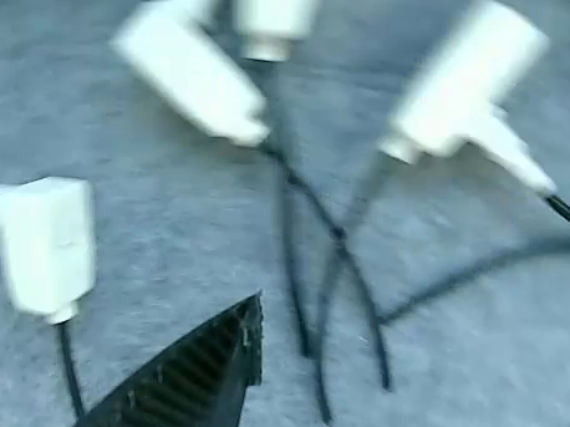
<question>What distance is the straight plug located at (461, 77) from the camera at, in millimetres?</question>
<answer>179 millimetres</answer>
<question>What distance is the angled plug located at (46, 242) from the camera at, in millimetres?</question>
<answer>206 millimetres</answer>
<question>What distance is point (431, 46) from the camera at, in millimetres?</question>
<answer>201 millimetres</answer>
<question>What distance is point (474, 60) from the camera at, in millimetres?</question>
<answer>177 millimetres</answer>
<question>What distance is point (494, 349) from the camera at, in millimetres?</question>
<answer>228 millimetres</answer>
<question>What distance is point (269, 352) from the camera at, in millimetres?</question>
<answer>239 millimetres</answer>
